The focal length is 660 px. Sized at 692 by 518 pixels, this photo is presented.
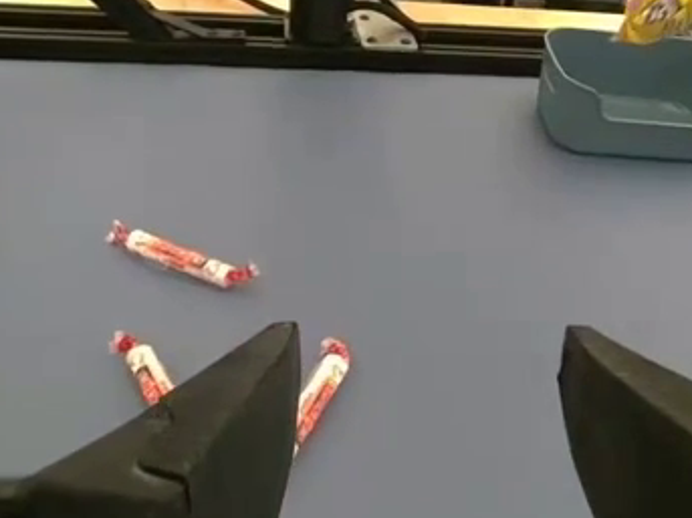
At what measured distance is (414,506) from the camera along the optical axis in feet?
0.857

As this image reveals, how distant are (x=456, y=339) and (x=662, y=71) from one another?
1.144 feet

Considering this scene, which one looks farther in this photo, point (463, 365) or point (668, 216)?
point (668, 216)

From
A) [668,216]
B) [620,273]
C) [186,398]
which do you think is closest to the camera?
[186,398]

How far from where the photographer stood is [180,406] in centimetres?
7.4

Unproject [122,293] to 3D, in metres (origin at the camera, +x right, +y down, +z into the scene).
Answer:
(-0.113, 0.017, 0.337)

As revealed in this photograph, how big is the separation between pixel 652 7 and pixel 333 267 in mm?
208

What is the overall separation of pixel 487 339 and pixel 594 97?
219mm

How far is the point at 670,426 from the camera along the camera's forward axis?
0.238ft

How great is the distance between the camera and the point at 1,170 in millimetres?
408

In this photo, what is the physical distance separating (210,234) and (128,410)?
0.400 feet

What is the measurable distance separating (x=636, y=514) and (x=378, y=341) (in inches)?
9.68

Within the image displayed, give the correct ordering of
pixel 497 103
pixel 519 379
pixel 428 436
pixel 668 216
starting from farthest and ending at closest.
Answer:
pixel 497 103, pixel 668 216, pixel 519 379, pixel 428 436

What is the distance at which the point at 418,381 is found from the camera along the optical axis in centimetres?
30.9

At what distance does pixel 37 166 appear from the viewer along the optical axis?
0.415 metres

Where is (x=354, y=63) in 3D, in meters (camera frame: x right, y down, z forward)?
(0.007, -0.168, 0.555)

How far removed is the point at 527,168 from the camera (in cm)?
46.2

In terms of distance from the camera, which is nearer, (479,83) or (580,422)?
(580,422)

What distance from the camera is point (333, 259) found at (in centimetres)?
37.0

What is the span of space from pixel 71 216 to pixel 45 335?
0.300ft

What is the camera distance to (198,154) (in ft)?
1.442

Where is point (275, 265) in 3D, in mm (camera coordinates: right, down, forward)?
(-38, 3, 362)

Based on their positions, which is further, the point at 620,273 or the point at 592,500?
the point at 620,273
